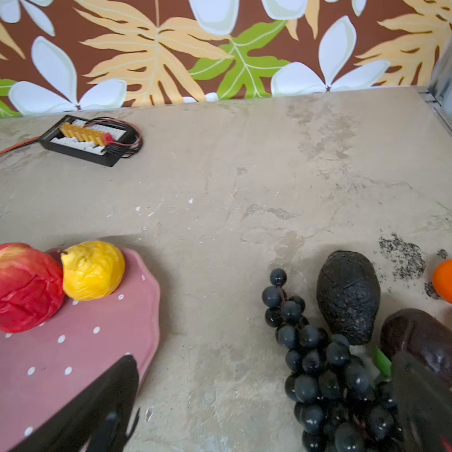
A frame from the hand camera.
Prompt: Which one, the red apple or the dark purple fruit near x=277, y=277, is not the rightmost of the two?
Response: the red apple

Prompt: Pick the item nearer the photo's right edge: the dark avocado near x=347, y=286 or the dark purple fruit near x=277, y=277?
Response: the dark avocado

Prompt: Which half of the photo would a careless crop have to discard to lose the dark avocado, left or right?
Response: right

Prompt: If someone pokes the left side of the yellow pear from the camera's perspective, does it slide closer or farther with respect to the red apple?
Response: farther

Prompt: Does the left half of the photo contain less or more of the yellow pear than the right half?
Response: more

